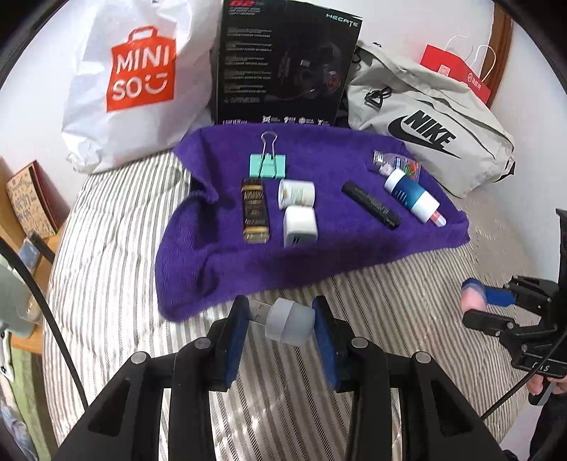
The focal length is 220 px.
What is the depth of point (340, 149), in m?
0.304
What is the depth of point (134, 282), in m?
0.159
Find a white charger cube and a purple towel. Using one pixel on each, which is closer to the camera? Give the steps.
White charger cube: at (300, 223), depth: about 17.7 cm
Purple towel: at (205, 265), depth: about 13.7 cm
Comparison: 13.7 < 17.7
Closer: purple towel
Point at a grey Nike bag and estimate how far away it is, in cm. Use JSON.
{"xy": [449, 130], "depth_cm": 24.8}
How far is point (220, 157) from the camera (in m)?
0.249
